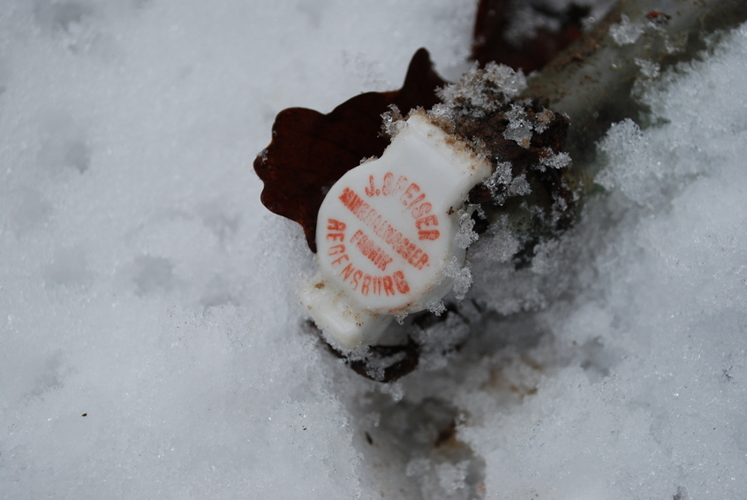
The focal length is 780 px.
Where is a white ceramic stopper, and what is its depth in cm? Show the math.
Location: (389, 233)
Edges: (329, 341), (448, 134)
Apparent size = sqrt((448 - 329)^2 + (341 - 134)^2) = 239 px
Actual size ≈ 4.0 cm
Depth = focal length * actual size / apparent size = 780 * 4.0 / 239 = 13.1 cm
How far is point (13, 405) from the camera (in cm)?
14.7
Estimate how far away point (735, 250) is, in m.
0.149
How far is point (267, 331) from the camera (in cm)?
15.2
